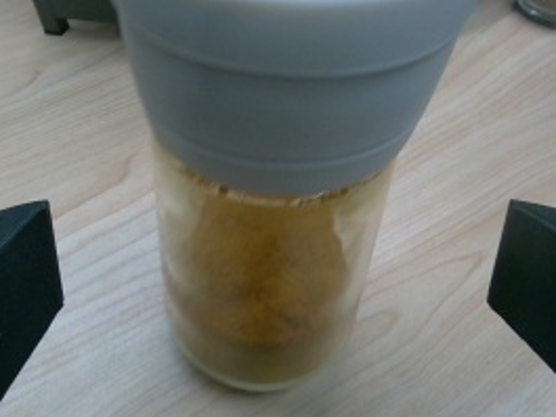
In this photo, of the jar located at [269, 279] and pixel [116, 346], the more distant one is pixel [116, 346].
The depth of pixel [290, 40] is 7.1 centimetres.
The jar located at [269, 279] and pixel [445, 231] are 12.2 centimetres apart.
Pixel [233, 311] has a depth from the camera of 12.7 centimetres.
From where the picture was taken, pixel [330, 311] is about 13.9 centimetres away.
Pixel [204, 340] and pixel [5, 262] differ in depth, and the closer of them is pixel [5, 262].
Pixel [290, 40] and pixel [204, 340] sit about 10.1 centimetres from each other.
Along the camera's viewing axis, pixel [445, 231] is 21.1 centimetres out.
